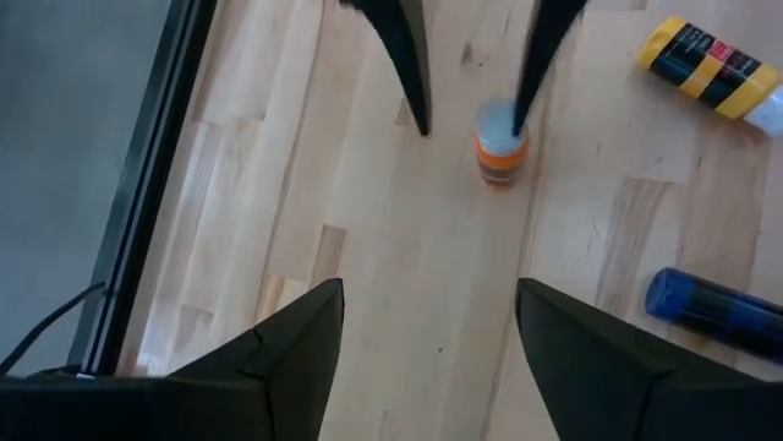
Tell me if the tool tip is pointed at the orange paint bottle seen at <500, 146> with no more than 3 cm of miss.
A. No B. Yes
A

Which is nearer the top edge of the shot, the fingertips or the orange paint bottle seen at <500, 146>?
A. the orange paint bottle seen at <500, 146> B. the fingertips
A

